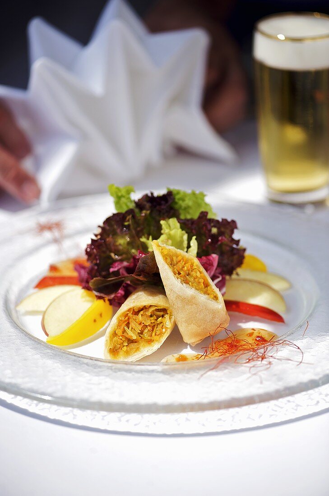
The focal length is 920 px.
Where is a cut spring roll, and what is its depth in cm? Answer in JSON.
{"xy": [190, 294], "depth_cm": 66.1}
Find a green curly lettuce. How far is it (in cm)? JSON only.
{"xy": [173, 237], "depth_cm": 71.1}
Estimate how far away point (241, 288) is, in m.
0.728
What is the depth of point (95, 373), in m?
0.619
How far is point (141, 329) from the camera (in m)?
0.673
